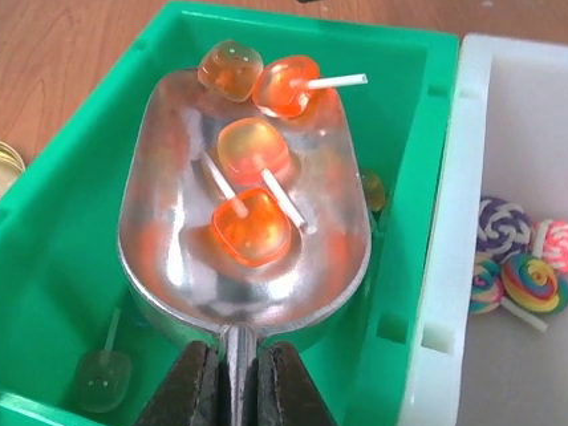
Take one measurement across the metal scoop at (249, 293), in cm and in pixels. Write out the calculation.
Actual size ≈ 4.4 cm
Edge pixels: (128, 275), (339, 307)
Apparent size = √((339 - 128)² + (307 - 275)²) = 213 px
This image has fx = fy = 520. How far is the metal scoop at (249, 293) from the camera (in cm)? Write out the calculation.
Distance from the camera = focal length × actual size / apparent size = 520 × 4.4 / 213 = 10.7 cm
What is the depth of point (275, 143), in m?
0.149
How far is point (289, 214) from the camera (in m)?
0.130
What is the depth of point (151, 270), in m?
0.108
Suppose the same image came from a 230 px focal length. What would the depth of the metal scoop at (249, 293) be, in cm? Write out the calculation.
Distance from the camera = focal length × actual size / apparent size = 230 × 4.4 / 213 = 4.8 cm
